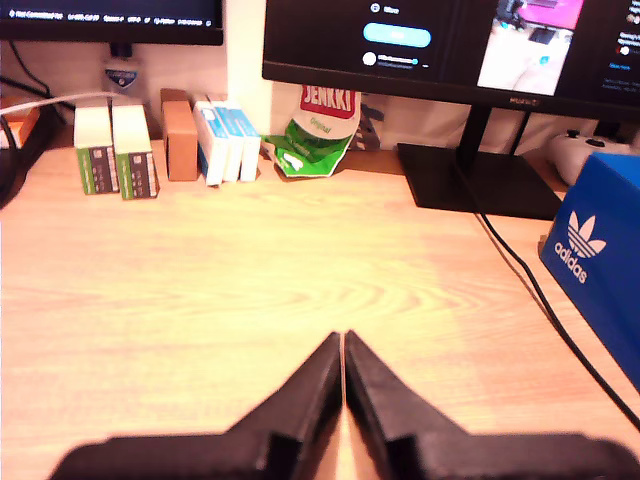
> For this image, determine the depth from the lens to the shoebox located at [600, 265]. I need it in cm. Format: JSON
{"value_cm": 35.9}
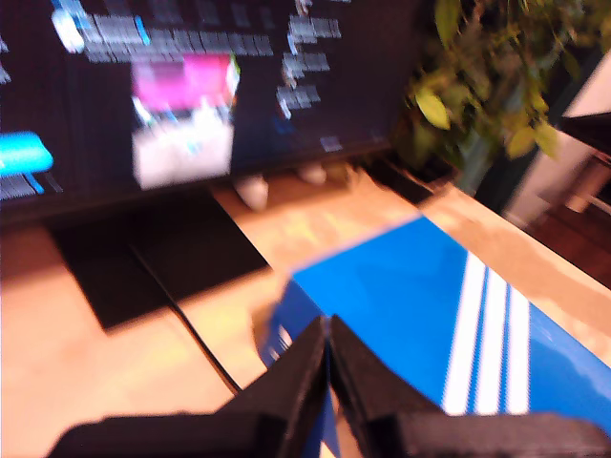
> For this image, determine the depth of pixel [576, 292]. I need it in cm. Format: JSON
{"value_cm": 65.2}
